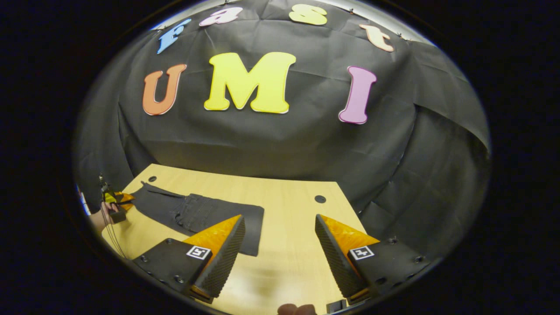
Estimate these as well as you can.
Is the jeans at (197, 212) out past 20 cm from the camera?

yes

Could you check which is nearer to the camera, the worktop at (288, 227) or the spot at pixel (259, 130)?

The worktop at (288, 227), I think.

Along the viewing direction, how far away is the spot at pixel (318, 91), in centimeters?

48.8 cm, roughly.

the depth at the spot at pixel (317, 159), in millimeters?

Close to 668 mm.

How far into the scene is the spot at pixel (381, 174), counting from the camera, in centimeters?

Maybe 70.8 cm.

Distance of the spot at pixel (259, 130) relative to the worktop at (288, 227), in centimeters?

Around 44.0 cm, point to point.

